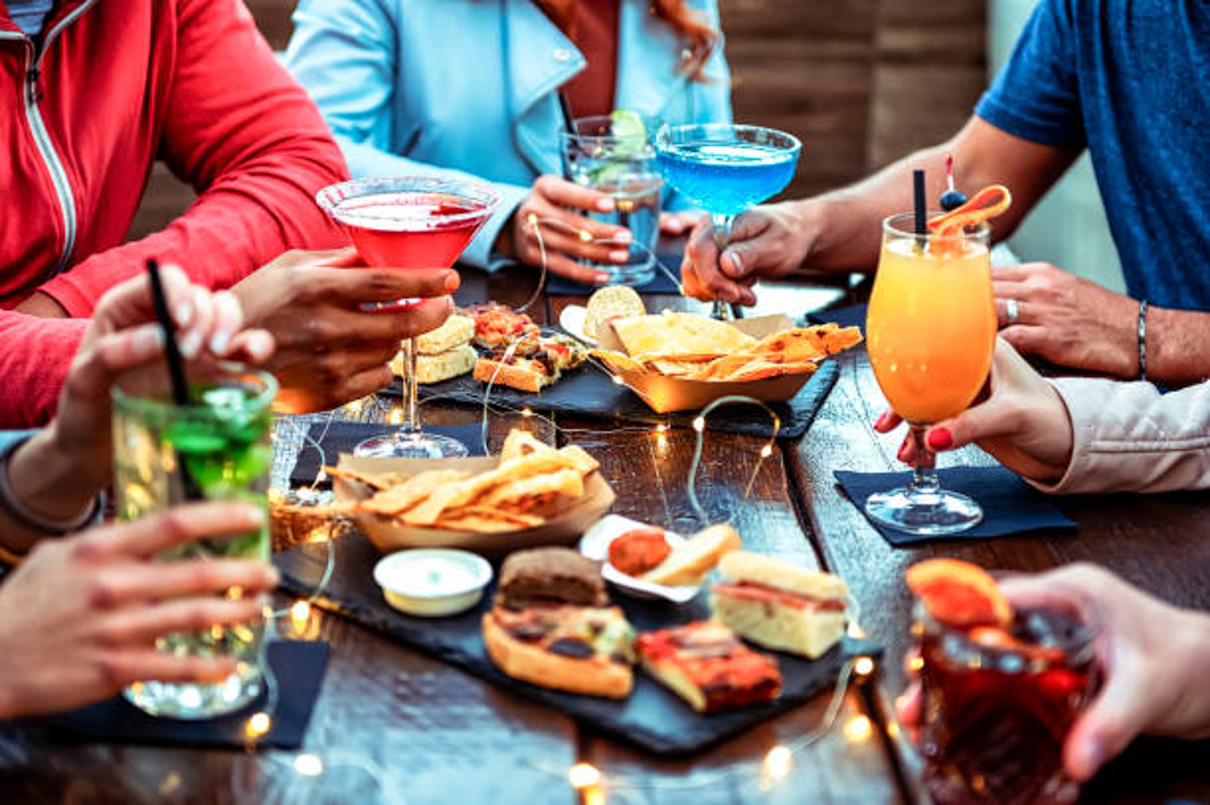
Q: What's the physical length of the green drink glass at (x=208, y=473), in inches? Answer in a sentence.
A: The overall length of the green drink glass at (x=208, y=473) works out to 6 inches.
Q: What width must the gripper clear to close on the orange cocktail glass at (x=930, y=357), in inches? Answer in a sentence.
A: A gripper closing on the orange cocktail glass at (x=930, y=357) needs an opening of about 3 inches.
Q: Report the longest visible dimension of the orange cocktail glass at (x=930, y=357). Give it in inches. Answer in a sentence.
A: Lengthwise, the orange cocktail glass at (x=930, y=357) comes in at around 7 inches.
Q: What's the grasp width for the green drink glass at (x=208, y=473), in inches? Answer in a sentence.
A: In reality, the green drink glass at (x=208, y=473) is 3 inches wide.
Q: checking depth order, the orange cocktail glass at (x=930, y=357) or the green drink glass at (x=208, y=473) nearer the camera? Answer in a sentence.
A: Between the orange cocktail glass at (x=930, y=357) and the green drink glass at (x=208, y=473), the one closer to the camera is the green drink glass.
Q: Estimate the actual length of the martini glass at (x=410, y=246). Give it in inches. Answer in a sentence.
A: A ruler laid along the martini glass at (x=410, y=246) would read about 7 inches.
